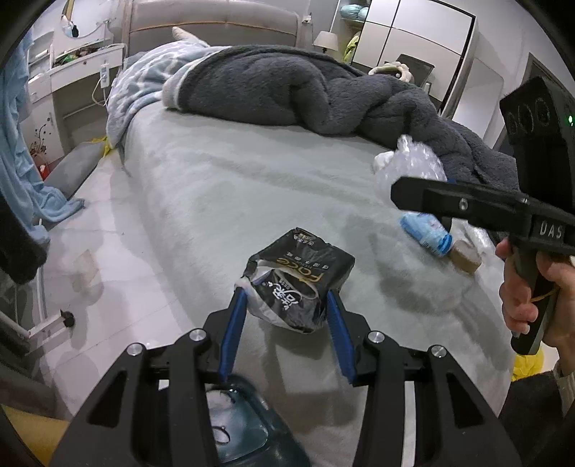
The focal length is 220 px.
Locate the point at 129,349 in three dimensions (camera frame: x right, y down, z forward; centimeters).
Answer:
(-5.8, 4.2, 5.9)

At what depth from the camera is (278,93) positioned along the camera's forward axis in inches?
12.44

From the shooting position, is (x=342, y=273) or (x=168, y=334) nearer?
(x=342, y=273)

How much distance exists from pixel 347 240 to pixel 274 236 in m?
0.07

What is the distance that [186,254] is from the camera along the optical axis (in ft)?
0.74

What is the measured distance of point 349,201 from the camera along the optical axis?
0.25 metres

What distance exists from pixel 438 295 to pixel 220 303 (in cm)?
21.6

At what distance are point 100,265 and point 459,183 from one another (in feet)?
2.81

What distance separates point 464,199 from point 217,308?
211 mm

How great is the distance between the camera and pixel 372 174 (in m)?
0.32

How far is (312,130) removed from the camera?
39.2 cm

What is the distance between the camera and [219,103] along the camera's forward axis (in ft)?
1.08

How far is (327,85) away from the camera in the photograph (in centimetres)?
40.3

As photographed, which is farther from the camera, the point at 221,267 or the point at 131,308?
the point at 131,308

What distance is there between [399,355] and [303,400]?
10.6 cm

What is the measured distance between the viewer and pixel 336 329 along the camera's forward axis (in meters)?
0.09

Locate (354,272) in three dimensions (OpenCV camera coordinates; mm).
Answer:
(59, 29, 183)

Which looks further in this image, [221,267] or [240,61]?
[240,61]

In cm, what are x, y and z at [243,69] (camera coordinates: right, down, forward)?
(-7.4, -29.4, 29.7)

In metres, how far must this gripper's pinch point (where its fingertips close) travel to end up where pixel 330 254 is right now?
0.04

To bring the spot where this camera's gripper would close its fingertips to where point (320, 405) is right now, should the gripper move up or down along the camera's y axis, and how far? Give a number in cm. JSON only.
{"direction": "down", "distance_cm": 9.0}

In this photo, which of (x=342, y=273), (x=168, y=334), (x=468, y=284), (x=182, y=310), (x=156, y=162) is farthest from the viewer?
(x=182, y=310)

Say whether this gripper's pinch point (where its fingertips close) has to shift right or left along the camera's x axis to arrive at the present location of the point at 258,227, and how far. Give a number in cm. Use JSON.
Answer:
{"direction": "left", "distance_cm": 2.6}

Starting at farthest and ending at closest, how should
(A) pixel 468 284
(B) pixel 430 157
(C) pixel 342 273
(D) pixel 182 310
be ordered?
1. (D) pixel 182 310
2. (A) pixel 468 284
3. (C) pixel 342 273
4. (B) pixel 430 157

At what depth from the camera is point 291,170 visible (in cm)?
27.0

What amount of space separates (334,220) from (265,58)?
13.41 inches

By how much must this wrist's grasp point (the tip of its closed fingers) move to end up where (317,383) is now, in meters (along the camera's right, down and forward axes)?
(0.024, 0.074, 0.007)
